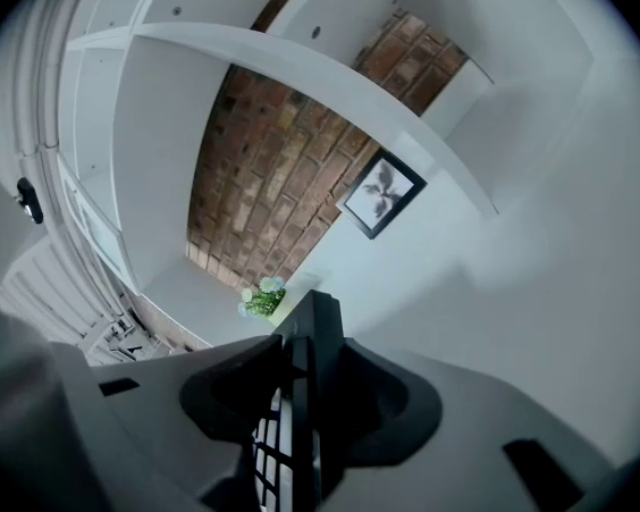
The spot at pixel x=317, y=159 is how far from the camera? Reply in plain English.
It's 395 millimeters away.
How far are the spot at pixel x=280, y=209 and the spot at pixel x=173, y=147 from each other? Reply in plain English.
roughly 305 millimeters
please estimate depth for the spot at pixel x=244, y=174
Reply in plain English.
Approximately 422 millimeters.
